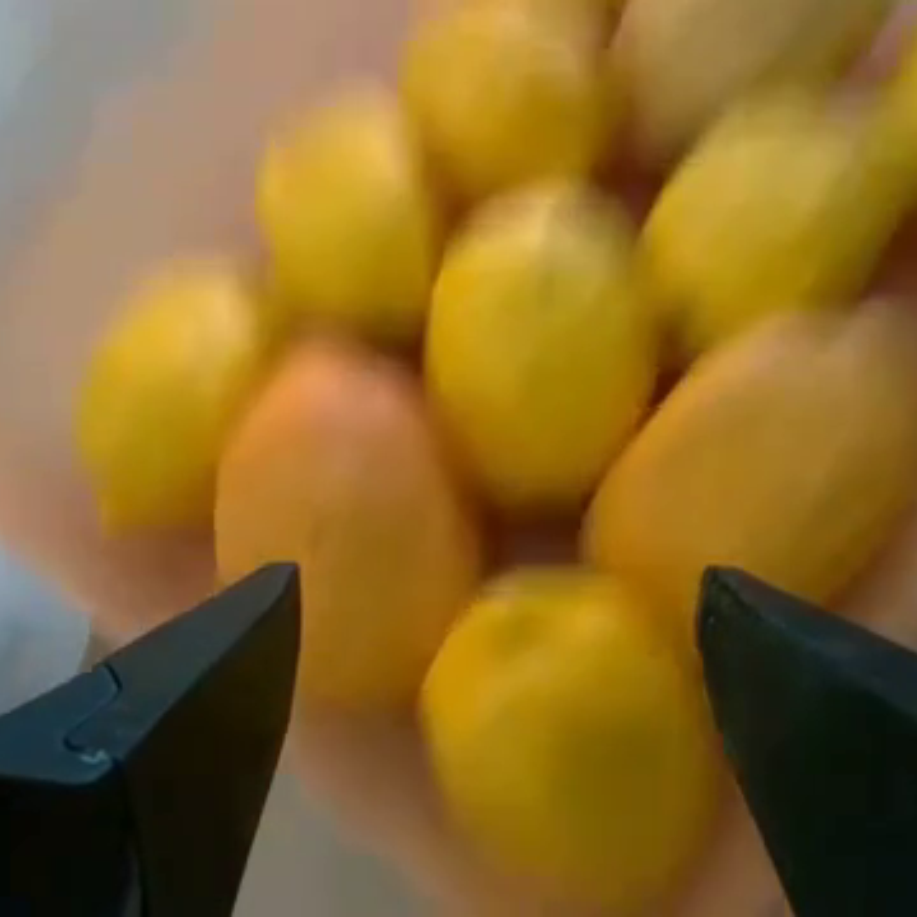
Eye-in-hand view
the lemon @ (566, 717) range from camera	13.2 centimeters
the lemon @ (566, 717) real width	5.6 centimeters
